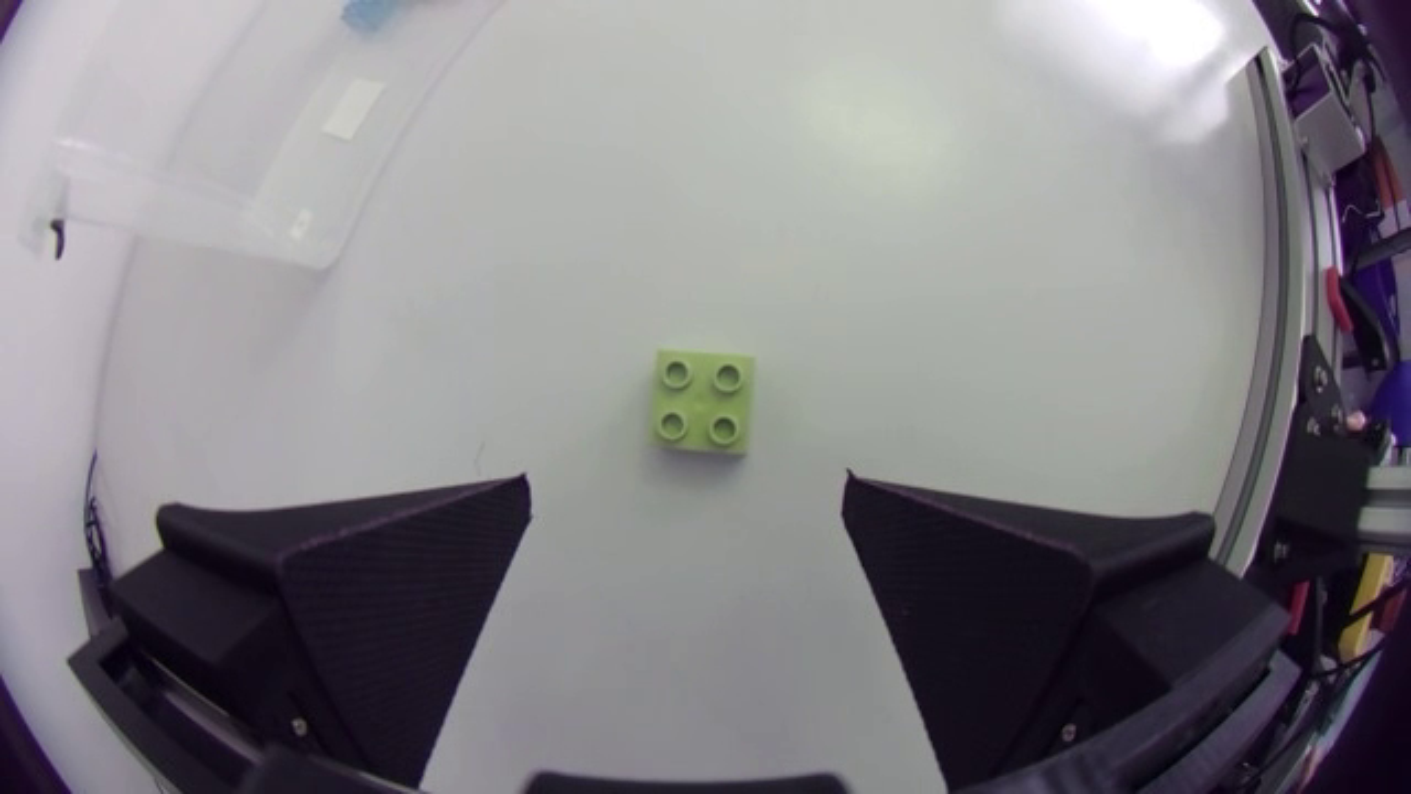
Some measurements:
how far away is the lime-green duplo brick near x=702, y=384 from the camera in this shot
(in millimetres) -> Depth: 157 mm.
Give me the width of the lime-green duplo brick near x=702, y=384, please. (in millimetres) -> Approximately 31 mm.
